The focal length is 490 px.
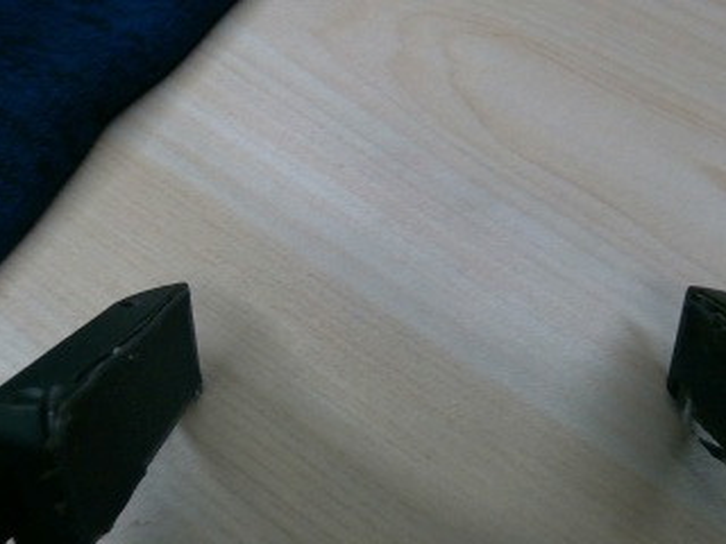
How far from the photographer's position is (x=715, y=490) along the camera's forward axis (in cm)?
9.1

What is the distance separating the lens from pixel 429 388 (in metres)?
0.100

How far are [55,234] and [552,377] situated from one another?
0.375ft

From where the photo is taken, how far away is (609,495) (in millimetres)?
91

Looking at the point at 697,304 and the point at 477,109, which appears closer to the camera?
the point at 697,304

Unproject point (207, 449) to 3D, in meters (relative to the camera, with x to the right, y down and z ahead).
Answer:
(-0.030, 0.035, 0.099)

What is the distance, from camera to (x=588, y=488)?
0.302ft

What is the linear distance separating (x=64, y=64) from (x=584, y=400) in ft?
0.463

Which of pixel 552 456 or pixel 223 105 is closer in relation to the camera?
pixel 552 456

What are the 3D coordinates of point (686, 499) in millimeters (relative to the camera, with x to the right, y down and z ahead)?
(62, 44, 91)

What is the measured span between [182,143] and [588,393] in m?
0.109

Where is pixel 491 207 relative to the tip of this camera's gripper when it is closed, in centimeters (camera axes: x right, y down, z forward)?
(1.5, -2.1, 0.1)

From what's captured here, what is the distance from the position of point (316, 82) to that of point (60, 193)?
6.7 cm

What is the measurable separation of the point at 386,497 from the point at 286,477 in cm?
2.0

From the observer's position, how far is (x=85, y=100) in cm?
12.1

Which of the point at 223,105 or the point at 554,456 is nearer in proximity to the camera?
the point at 554,456

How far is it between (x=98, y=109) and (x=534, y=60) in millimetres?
110

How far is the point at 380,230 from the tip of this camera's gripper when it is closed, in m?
0.019

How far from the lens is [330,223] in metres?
0.113

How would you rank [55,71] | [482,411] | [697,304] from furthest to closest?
[55,71] > [482,411] > [697,304]

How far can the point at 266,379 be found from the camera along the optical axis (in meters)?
0.102

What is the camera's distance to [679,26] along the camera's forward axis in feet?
0.416

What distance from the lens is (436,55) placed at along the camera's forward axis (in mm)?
127

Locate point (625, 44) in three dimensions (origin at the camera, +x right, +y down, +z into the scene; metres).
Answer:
(0.069, -0.060, 0.126)

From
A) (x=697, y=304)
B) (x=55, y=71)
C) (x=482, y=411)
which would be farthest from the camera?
(x=55, y=71)

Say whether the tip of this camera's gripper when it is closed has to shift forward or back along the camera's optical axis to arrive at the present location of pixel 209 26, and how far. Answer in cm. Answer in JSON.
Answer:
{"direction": "forward", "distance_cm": 2.1}

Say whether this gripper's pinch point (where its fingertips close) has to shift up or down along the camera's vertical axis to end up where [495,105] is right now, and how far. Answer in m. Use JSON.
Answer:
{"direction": "up", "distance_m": 0.048}
